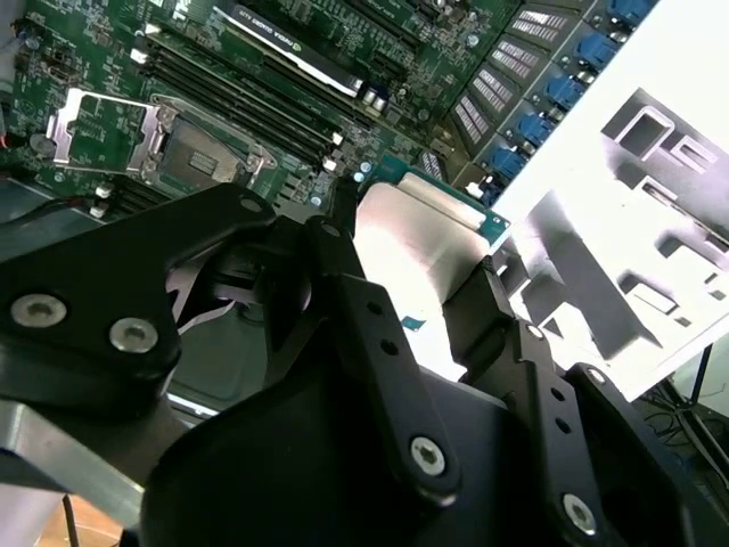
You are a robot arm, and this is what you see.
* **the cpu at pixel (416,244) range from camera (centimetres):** 14.6
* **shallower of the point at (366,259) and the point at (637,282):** point at (366,259)
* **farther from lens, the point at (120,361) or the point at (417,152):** point at (417,152)
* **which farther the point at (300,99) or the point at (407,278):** point at (300,99)
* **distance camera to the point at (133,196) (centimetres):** 37.3
